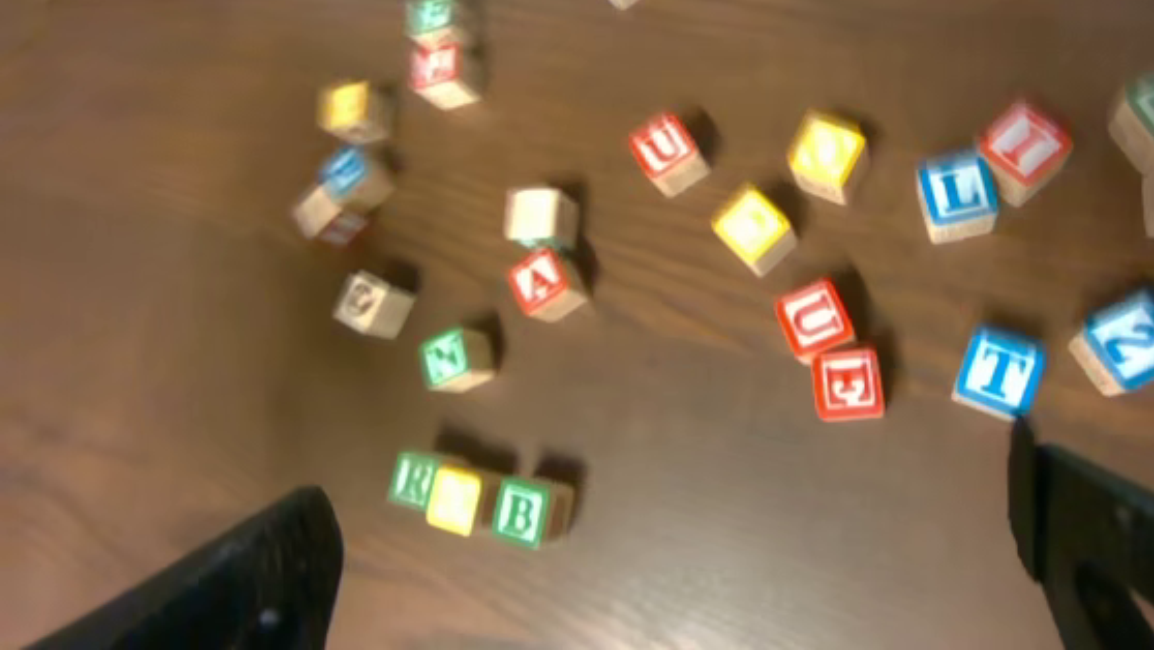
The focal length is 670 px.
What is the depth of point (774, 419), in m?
0.353
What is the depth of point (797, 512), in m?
0.339
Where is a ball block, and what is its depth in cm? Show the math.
Location: (958, 191)
Opposite edges: (948, 155), (968, 236)
Size in the image = sqrt((968 - 948)**2 + (236 - 155)**2) = 83 px
Real size ~ 4.0 cm
Depth = focal length * real size / size in the image = 670 * 4.0 / 83 = 32.3 cm
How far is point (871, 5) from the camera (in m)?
0.390
